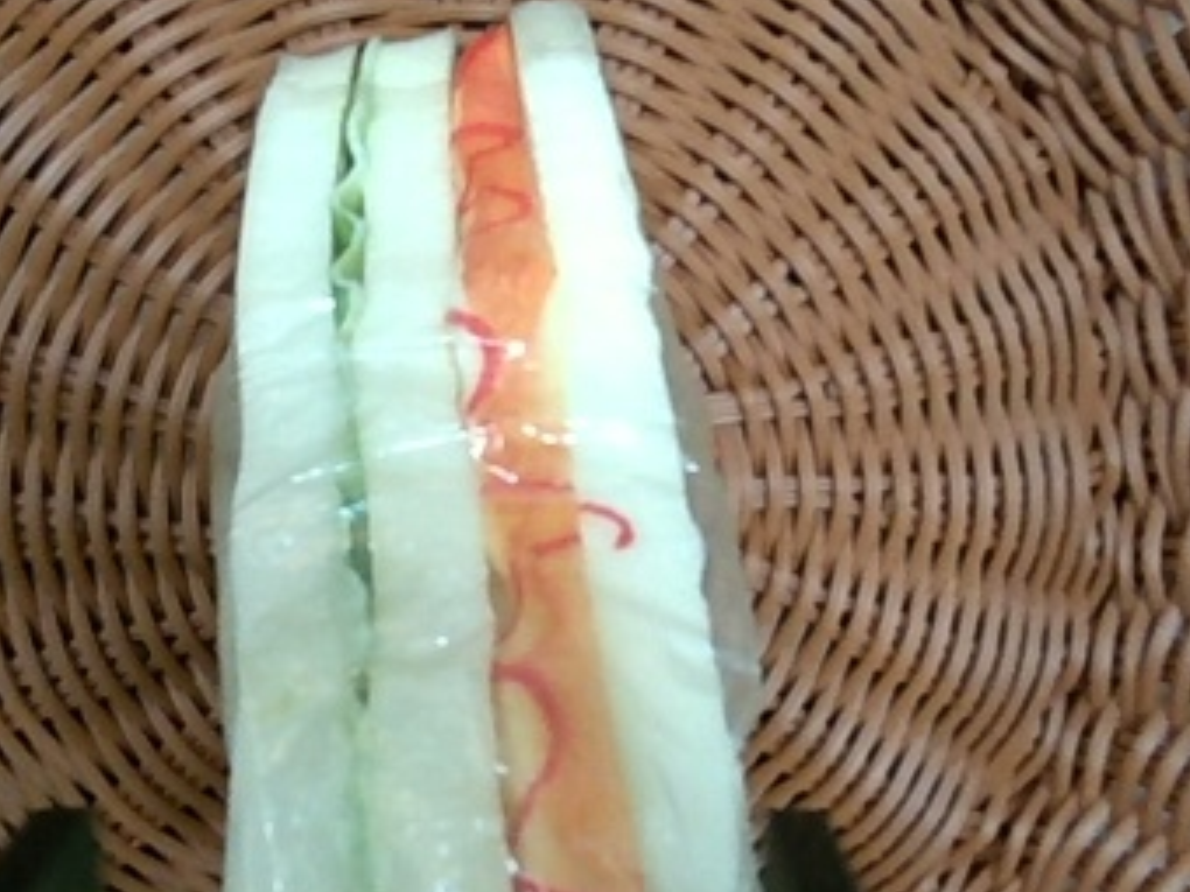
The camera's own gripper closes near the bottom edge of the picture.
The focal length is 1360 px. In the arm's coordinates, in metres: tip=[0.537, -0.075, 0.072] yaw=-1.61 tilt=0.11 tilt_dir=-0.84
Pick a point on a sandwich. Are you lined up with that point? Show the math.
Sandwich: at (484, 687)
Going straight down, the gripper lands at: (440, 854)
Offset right in the image ≈ 0.005 m
Offset up in the image ≈ 0.028 m
Image right, in the arm's axes = (cos(yaw), sin(yaw)) = (cos(-1.61), sin(-1.61)) = (-0.039, -0.999)
Image up, in the arm's axes = (-sin(yaw), cos(yaw)) = (0.999, -0.039)
Move = offset right × image right + offset up × image up = 0.005 × (-0.039, -0.999) + 0.028 × (0.999, -0.039) = (0.028, -0.006) m
Target = tip + move = (0.537, -0.075) + (0.028, -0.006) = (0.565, -0.081) m
Distance to move = √(0.028² + (-0.006)²) = 0.029 m
Lined up (within 0.02 m)? 0.029 ≥ 0.02, so no
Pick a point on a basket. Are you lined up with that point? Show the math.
Basket: at (1097, 267)
Going straight down, the gripper lands at: (440, 854)
Offset right in the image ≈ 0.110 m
Offset up in the image ≈ 0.070 m
Image right, in the arm's axes = (cos(yaw), sin(yaw)) = (cos(-1.61), sin(-1.61)) = (-0.039, -0.999)
Image up, in the arm's axes = (-sin(yaw), cos(yaw)) = (0.999, -0.039)
Move = offset right × image right + offset up × image up = 0.110 × (-0.039, -0.999) + 0.070 × (0.999, -0.039) = (0.066, -0.113) m
Target = tip + move = (0.537, -0.075) + (0.066, -0.113) = (0.603, -0.188) m
Distance to move = √(0.066² + (-0.113)²) = 0.131 m
Lined up (within 0.02 m)? 0.131 ≥ 0.02, so no
